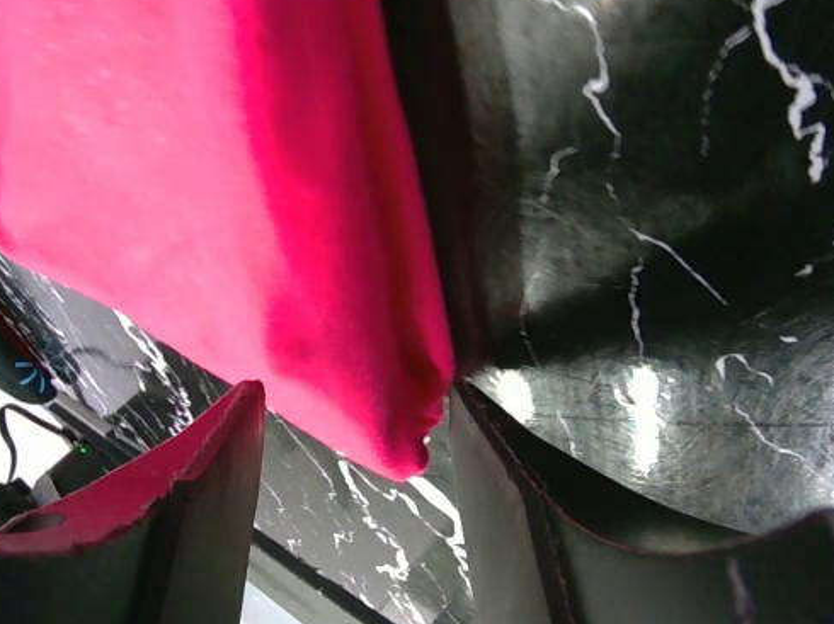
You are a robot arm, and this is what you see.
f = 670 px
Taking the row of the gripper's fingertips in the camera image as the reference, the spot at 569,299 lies above it.
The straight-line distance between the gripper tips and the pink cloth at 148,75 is 8.0 cm.
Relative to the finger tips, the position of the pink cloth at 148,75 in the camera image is higher.
